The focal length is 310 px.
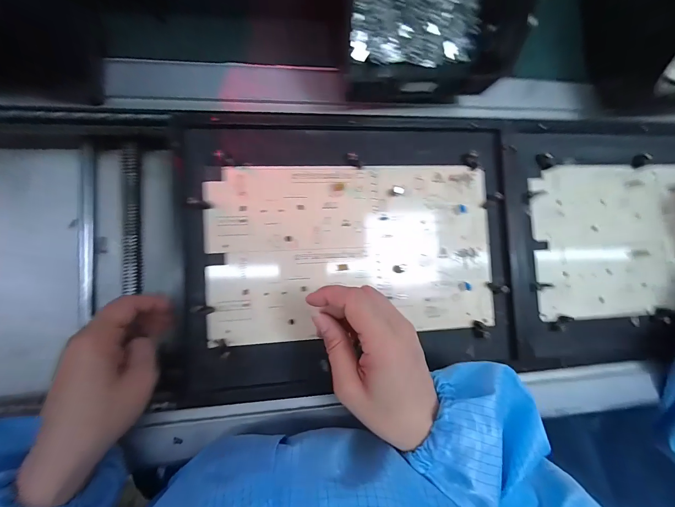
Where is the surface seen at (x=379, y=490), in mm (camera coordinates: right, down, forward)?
(24, 137, 182)

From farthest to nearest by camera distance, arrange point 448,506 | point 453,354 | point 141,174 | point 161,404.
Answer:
point 141,174
point 453,354
point 161,404
point 448,506

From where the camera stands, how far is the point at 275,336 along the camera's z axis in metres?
0.305

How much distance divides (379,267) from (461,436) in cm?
16.4

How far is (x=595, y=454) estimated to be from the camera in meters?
0.568

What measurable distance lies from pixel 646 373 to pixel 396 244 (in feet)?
1.048

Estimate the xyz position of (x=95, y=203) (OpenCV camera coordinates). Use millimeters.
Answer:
(-273, -57, 354)

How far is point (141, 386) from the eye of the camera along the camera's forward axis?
0.237 meters

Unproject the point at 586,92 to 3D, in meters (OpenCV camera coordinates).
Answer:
(0.284, -0.184, 0.358)

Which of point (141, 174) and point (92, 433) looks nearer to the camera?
point (92, 433)

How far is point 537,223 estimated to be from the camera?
35.4 centimetres

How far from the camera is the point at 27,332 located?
1.270ft

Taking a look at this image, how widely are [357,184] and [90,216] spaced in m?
0.298

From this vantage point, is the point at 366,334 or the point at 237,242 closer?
the point at 366,334

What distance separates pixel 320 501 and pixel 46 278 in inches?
17.32

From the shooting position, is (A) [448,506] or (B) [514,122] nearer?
(A) [448,506]

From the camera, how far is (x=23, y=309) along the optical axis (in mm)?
381

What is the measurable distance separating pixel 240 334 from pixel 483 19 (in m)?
0.378

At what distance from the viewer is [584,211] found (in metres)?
0.361

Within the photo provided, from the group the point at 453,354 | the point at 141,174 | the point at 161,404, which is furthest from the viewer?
the point at 141,174

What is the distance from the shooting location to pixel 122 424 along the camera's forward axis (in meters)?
0.226

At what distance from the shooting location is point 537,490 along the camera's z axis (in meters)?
0.265

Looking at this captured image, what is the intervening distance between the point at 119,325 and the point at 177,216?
0.104 m
